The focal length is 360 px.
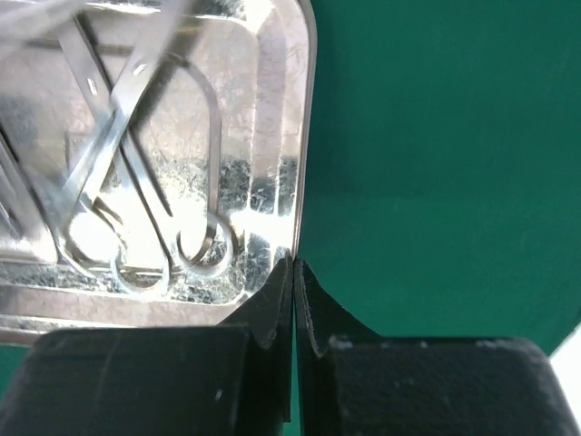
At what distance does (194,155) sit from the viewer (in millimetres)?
155

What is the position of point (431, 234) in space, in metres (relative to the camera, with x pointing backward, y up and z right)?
(-0.188, -0.006, 0.070)

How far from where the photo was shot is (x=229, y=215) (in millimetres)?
164

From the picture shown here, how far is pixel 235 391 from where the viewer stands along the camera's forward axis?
33 mm

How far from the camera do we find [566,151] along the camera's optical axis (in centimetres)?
15.6

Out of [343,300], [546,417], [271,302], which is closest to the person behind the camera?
[546,417]

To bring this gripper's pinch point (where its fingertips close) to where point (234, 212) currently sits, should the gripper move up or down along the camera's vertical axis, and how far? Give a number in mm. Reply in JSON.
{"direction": "up", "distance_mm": 23}

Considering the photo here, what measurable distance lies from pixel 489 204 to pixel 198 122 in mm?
143

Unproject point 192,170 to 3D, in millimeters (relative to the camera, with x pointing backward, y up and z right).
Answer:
(-158, 24, -46)

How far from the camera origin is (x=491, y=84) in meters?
0.142

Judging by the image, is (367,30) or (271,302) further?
(367,30)

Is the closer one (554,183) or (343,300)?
(554,183)

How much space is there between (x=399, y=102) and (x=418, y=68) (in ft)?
0.047

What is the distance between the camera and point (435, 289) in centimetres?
21.0

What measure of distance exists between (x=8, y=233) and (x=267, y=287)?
0.147m

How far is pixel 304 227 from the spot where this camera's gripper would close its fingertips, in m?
0.045

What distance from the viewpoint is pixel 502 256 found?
0.192 meters

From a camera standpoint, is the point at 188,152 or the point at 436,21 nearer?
the point at 436,21

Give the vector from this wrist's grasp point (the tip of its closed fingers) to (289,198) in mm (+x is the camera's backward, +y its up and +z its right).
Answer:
(-7, 29, -2)

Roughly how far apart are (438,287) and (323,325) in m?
0.152

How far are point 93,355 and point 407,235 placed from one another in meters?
0.175

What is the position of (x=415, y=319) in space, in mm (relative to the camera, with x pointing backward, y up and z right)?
(-227, -61, 75)

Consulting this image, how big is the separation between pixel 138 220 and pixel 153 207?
0.010 metres

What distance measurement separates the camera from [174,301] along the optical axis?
0.180 meters

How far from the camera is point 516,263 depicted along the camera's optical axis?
19.4 cm

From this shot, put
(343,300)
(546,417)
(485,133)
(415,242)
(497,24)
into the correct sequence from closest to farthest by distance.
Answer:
1. (546,417)
2. (497,24)
3. (485,133)
4. (415,242)
5. (343,300)

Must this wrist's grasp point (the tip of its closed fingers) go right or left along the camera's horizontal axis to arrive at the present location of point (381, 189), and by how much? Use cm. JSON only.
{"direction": "right", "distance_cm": 4.2}
